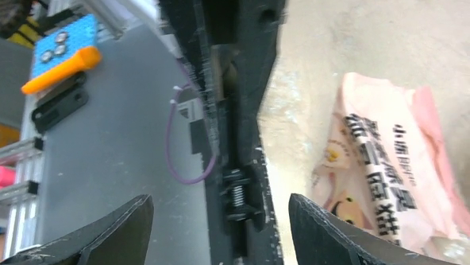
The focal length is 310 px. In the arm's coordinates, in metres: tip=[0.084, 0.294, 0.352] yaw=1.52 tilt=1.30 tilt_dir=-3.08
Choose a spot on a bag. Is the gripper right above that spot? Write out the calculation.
Bag: at (387, 165)
Going straight down, the gripper lands at: (230, 208)
Error right in the image ≈ 0.098 m
Error up in the image ≈ 0.069 m
Image right, in the arm's axes = (cos(yaw), sin(yaw)) = (cos(1.52), sin(1.52)) = (0.051, 0.999)
Image up, in the arm's axes = (-sin(yaw), cos(yaw)) = (-0.999, 0.051)
Move = error right × image right + error up × image up = 0.098 × (0.051, 0.999) + 0.069 × (-0.999, 0.051) = (-0.064, 0.101) m
Goal = tip + move = (0.084, 0.294) + (-0.064, 0.101) = (0.020, 0.395) m
Length of the move = √((-0.064)² + 0.101²) = 0.120 m
Lined up (within 0.02 m)? 0.120 ≥ 0.02, so no
